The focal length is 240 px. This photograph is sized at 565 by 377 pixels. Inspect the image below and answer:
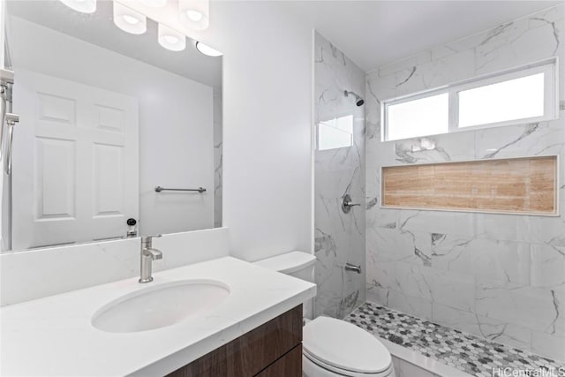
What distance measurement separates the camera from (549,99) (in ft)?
5.51

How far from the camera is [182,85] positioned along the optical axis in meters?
1.13

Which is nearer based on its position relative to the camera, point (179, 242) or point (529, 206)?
point (179, 242)

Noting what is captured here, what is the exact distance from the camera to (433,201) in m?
2.12

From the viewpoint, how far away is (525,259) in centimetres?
171

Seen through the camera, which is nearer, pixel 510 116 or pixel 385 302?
pixel 510 116

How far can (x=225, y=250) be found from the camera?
1202 millimetres

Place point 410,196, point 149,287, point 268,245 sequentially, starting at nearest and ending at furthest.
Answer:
point 149,287, point 268,245, point 410,196

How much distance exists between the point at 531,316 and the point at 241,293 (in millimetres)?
2146

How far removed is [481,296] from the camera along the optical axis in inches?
73.4

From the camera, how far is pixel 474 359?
63.3 inches

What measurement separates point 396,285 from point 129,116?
2.45 metres

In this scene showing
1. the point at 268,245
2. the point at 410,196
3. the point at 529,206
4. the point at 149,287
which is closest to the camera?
the point at 149,287

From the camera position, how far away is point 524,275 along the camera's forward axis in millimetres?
1709

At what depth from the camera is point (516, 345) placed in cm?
172

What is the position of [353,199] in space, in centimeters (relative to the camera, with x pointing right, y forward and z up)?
(66, 226, -11)

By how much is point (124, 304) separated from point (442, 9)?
239 centimetres

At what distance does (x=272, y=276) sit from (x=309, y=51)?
5.37ft

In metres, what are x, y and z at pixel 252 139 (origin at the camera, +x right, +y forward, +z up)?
(-0.17, 1.37, 0.28)

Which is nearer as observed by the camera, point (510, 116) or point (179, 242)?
point (179, 242)

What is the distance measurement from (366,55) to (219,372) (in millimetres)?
2490

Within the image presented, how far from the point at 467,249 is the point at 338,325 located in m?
1.34

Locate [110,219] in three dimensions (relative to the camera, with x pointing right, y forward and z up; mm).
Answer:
(-635, 896, -114)
